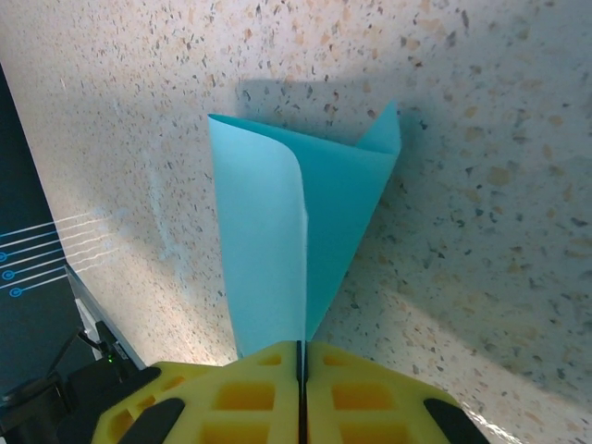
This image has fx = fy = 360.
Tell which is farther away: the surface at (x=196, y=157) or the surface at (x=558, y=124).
The surface at (x=196, y=157) is more distant.
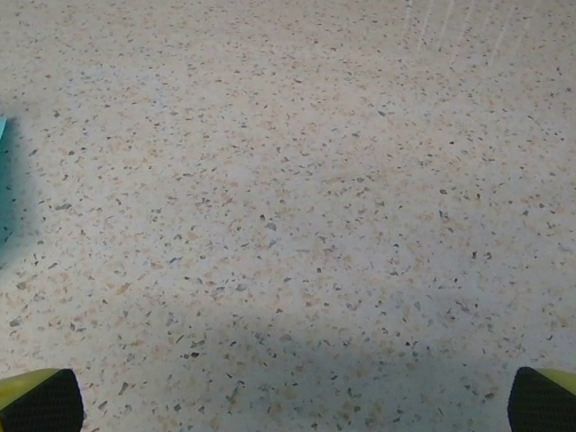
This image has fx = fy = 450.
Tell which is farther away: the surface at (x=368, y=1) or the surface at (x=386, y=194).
The surface at (x=368, y=1) is more distant.
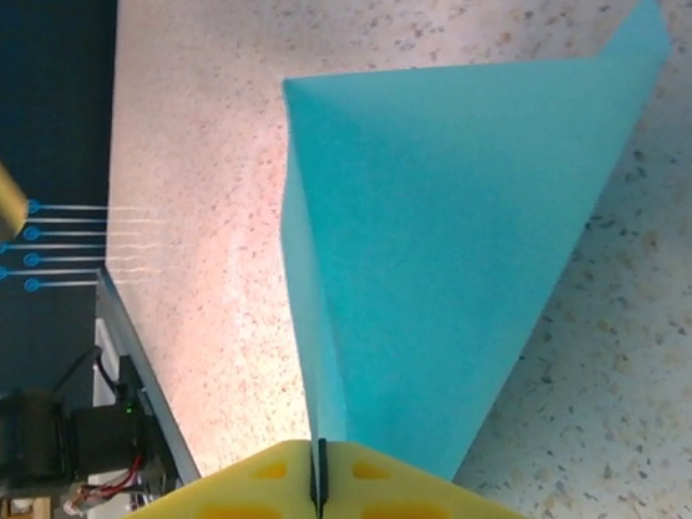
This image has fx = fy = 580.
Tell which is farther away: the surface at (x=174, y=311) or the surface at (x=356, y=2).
The surface at (x=174, y=311) is more distant.
